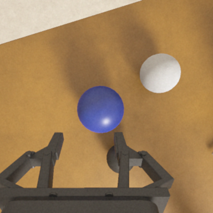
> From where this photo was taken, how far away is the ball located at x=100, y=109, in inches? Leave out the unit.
7.7
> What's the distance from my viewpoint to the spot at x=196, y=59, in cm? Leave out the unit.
27.3
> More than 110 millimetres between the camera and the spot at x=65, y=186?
Yes
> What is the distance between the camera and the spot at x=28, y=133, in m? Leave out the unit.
0.255
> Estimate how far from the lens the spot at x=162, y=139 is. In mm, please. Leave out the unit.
268
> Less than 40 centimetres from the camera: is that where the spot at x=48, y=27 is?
No
